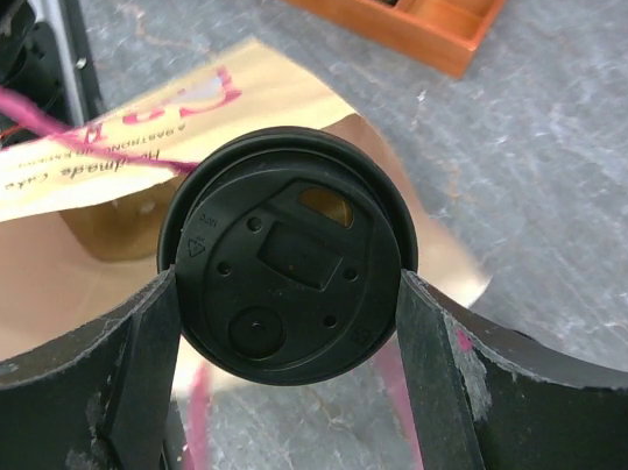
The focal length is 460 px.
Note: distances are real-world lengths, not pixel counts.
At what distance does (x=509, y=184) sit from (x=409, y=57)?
17.3 cm

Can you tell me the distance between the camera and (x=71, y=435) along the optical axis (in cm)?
7.3

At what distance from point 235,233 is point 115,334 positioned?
0.174 feet

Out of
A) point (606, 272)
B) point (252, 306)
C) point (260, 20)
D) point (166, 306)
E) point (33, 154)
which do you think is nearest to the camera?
point (166, 306)

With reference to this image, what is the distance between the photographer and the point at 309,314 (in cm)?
14.7

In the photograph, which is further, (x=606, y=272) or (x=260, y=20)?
(x=260, y=20)

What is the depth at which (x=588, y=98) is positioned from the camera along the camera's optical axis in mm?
478

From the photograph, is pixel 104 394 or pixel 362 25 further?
pixel 362 25

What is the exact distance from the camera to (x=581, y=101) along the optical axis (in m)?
0.48

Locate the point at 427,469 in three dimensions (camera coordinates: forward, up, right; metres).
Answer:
(0.119, -0.060, 0.029)

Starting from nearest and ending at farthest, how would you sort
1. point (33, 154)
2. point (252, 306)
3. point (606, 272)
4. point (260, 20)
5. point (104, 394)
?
point (104, 394) → point (252, 306) → point (33, 154) → point (606, 272) → point (260, 20)

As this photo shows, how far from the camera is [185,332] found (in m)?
0.15

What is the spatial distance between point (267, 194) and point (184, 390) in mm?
302

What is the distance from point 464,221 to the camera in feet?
1.42

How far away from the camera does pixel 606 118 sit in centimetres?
47.1

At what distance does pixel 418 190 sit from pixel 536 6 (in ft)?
0.90

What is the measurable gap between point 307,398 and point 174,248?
10.66 inches

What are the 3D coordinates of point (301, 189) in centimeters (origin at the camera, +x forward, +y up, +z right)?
(13.5, 1.4, -0.4)

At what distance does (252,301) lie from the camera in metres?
0.14

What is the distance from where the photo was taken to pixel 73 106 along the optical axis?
46.2 cm

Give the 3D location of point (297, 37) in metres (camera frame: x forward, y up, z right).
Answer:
(0.497, 0.219, -0.018)

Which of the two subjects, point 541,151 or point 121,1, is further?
point 121,1

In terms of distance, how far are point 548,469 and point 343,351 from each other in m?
0.09
